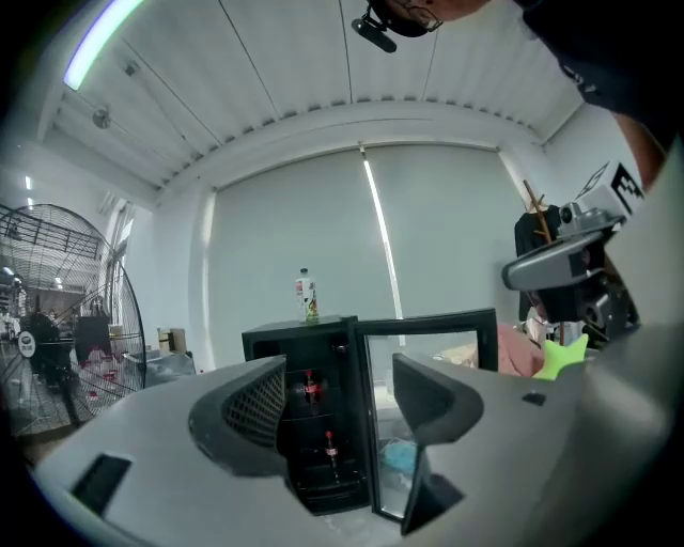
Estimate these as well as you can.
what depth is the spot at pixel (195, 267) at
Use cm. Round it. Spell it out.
one hundred thirty-nine centimetres
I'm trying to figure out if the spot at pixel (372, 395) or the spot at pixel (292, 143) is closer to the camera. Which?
the spot at pixel (372, 395)
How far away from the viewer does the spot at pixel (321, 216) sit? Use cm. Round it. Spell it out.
one hundred forty-four centimetres
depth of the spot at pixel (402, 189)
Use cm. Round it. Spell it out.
one hundred thirty-eight centimetres
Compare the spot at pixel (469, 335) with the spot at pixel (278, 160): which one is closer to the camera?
the spot at pixel (469, 335)
